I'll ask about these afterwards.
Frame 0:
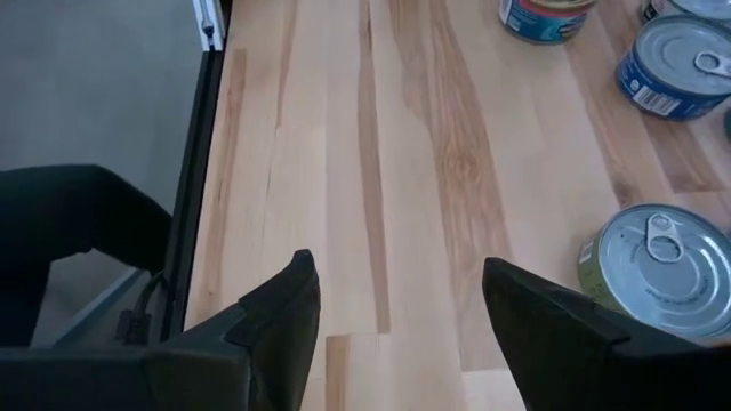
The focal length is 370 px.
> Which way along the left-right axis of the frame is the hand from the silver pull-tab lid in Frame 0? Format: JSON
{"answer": "left"}
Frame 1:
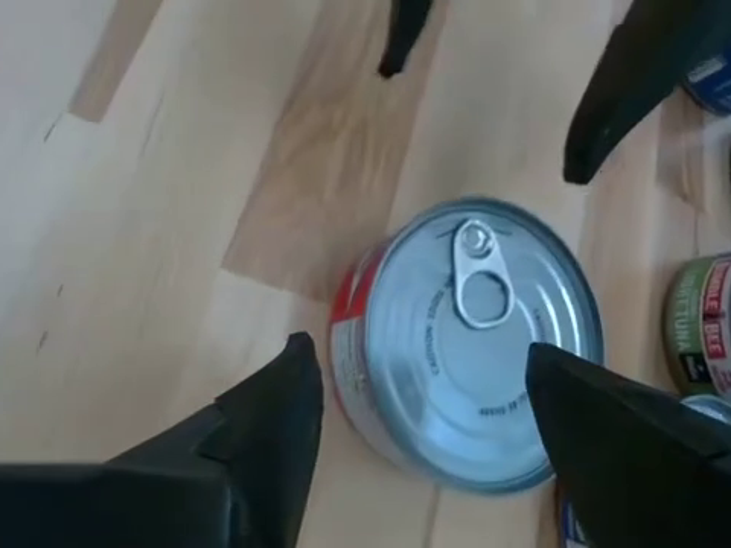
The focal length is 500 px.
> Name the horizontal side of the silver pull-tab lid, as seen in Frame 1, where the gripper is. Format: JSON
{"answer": "left"}
